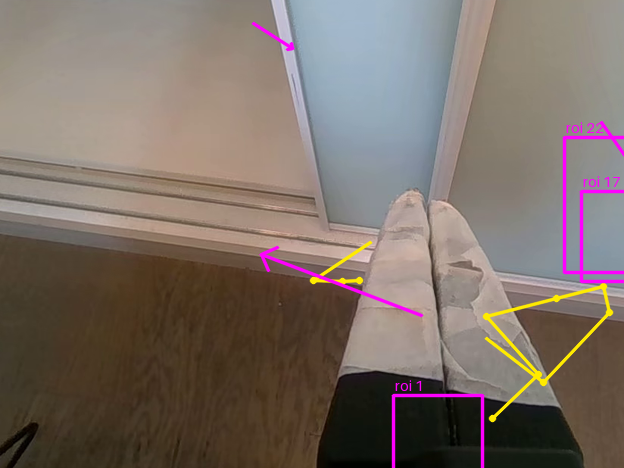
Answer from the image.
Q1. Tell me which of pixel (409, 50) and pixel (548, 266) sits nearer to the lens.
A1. pixel (409, 50)

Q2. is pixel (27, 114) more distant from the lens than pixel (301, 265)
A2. yes

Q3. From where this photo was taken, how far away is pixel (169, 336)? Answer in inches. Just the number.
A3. 30.1

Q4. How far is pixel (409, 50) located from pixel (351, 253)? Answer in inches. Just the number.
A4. 14.5

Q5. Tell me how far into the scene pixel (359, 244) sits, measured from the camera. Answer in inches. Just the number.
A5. 27.9

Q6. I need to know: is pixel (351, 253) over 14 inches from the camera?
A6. yes

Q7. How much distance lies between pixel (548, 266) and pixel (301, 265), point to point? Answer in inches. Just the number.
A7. 14.1

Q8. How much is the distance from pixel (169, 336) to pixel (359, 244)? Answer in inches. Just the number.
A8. 12.5

